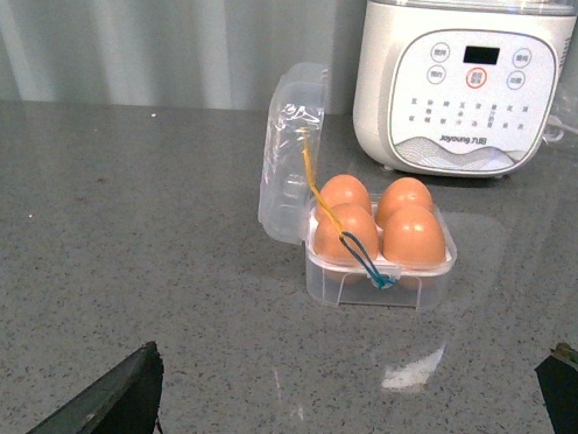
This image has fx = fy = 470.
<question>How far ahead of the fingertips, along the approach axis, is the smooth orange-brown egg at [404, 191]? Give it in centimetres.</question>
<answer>About 23.7 centimetres</answer>
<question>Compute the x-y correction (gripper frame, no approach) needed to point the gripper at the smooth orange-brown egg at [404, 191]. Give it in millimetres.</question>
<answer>Right 60 millimetres, then down 53 millimetres</answer>
